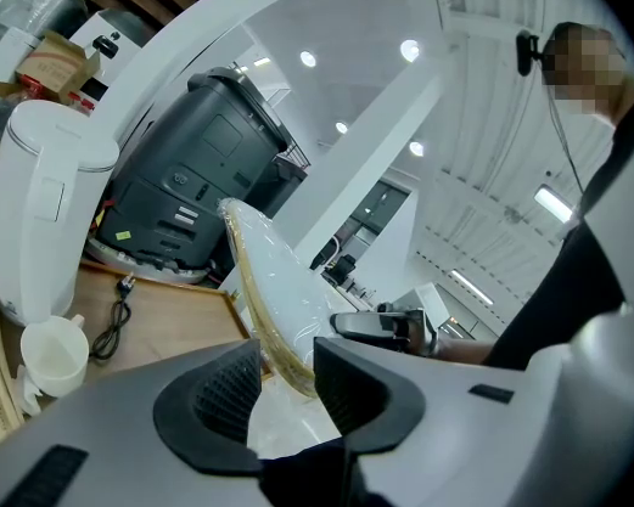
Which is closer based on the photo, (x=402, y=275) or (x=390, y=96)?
(x=390, y=96)

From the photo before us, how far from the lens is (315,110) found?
4999 millimetres

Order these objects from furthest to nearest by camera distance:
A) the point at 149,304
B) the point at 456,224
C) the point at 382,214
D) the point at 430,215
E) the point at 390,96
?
the point at 382,214
the point at 430,215
the point at 456,224
the point at 390,96
the point at 149,304

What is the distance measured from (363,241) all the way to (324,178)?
5.70 metres

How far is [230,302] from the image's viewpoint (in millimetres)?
498

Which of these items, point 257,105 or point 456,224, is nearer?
point 257,105

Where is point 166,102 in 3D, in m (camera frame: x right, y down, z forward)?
(-1.207, -1.298, 0.945)

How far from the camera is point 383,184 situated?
6.67 meters

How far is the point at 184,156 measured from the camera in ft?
1.82

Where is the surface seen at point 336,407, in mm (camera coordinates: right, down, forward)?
(12, 78, 77)

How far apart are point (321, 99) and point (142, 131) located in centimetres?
523.4

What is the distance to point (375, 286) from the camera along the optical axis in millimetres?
5560

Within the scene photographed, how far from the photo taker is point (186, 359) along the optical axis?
59 millimetres

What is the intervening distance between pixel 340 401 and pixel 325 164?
1.00 m

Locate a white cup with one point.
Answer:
[51,356]

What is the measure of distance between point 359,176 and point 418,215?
10.392ft

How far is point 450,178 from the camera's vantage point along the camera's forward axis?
223.6 centimetres

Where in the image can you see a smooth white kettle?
(46, 215)

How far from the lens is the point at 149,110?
902 mm
